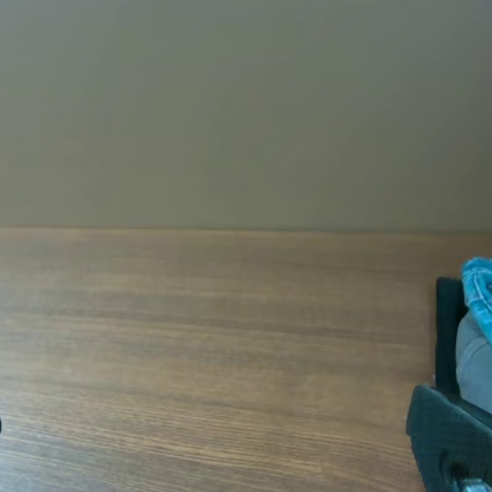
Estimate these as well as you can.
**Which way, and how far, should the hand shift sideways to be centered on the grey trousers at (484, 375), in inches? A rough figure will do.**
It's 7 inches right.

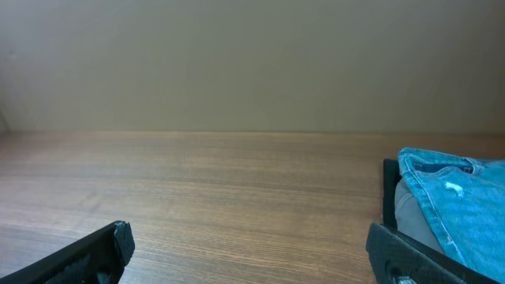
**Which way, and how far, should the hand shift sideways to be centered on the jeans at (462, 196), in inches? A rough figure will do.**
It's 10 inches right.

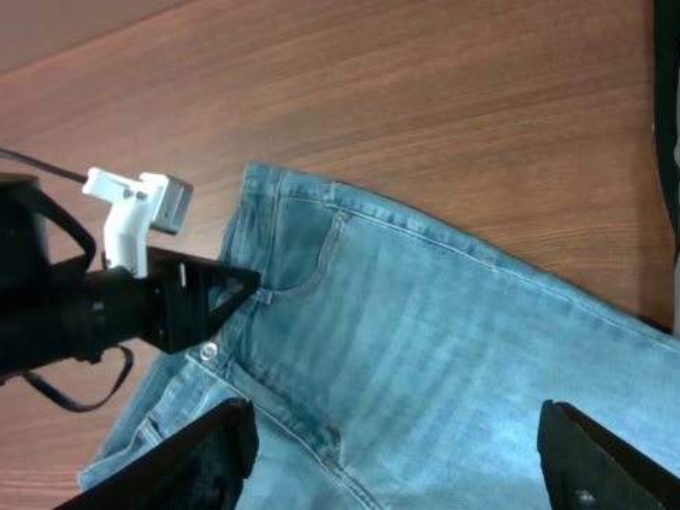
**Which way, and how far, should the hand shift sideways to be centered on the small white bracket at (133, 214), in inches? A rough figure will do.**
It's 7 inches left.

